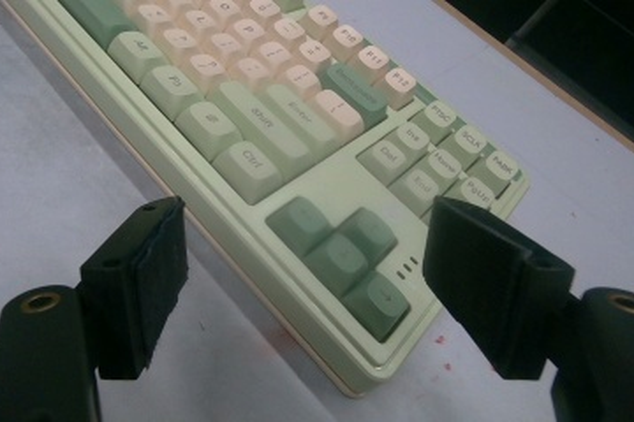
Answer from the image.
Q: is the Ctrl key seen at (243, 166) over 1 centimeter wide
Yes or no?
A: yes
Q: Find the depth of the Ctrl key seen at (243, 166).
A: about 0.140 meters
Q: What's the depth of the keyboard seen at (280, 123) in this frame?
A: about 0.158 meters
